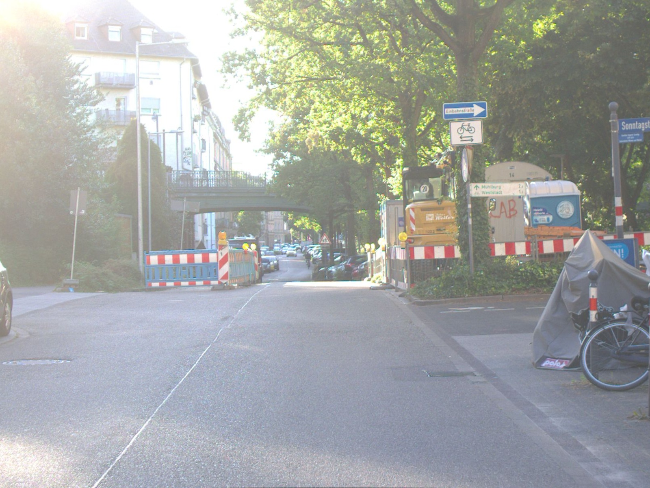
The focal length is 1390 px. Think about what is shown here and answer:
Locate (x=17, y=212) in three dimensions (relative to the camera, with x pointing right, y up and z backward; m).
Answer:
(-9.62, 0.97, -43.52)

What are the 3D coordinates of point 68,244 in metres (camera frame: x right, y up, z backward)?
(-8.81, -0.02, -47.69)

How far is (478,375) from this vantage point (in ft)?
46.6

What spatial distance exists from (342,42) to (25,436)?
1196 inches

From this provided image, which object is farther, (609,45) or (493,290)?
(609,45)

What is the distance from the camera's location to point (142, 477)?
8.46 meters

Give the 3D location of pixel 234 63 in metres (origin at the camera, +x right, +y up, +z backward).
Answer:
(-2.63, 5.19, -40.34)

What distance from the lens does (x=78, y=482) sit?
8322mm

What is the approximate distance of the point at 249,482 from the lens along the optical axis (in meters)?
8.31

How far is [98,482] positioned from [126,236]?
44493 millimetres

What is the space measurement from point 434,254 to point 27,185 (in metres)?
17.6

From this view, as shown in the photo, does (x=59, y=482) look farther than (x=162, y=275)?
No

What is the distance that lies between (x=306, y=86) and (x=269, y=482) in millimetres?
34344

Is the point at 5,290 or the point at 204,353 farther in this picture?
the point at 5,290

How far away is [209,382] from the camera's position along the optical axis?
1367 centimetres

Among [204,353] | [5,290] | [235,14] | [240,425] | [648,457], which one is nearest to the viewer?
[648,457]

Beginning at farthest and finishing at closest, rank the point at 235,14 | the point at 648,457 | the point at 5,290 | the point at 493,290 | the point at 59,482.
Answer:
the point at 235,14 → the point at 493,290 → the point at 5,290 → the point at 648,457 → the point at 59,482

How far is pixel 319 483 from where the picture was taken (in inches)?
326

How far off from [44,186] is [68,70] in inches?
247

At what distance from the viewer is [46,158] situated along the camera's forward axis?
4121cm

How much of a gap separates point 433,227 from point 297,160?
47.6m

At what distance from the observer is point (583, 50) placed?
140 feet

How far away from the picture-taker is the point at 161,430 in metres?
10.3
